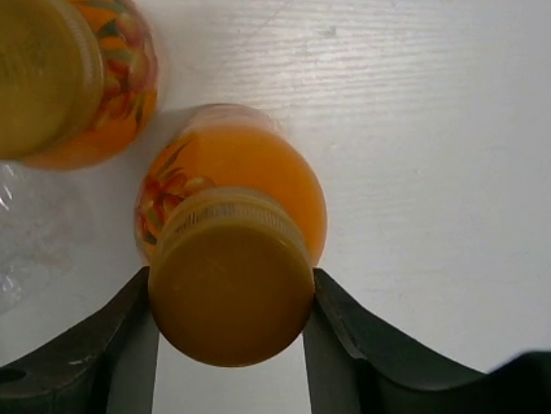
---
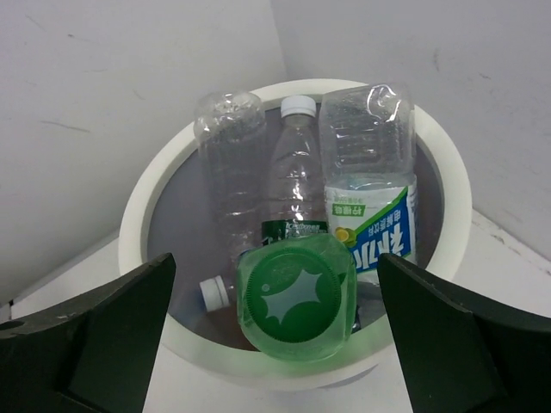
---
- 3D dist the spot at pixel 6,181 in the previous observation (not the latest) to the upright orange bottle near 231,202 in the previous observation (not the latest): 14.6cm
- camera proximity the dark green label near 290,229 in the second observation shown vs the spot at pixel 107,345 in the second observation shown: the spot at pixel 107,345 in the second observation shown
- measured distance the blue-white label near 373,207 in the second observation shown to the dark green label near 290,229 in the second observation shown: 6.9cm
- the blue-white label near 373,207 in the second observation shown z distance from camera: 24.2cm
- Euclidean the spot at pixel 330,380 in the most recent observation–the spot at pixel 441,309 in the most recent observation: 11.5cm
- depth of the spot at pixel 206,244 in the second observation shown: 35.0cm
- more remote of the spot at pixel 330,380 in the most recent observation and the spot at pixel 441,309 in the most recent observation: the spot at pixel 330,380 in the most recent observation
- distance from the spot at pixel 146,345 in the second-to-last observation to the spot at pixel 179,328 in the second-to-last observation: 0.9cm
